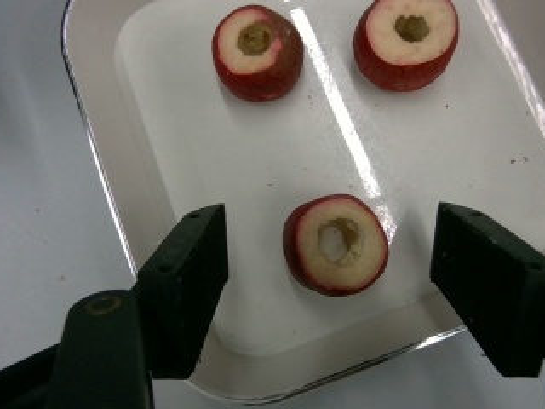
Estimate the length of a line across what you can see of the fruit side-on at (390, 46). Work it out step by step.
Real size ≈ 3.0 cm
Endpoints: (353, 46), (455, 46)
Apparent size = 455 − 353 = 102 px
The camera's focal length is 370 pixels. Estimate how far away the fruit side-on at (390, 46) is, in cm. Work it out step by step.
Distance = focal length × real size ÷ apparent size = 370 × 3.0 ÷ 102 = 10.9 cm
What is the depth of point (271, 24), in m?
0.112
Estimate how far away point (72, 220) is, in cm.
13.2
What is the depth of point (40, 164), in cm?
13.5
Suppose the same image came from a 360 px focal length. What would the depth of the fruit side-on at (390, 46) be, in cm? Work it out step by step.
Distance = focal length × real size ÷ apparent size = 360 × 3.0 ÷ 102 = 10.6 cm
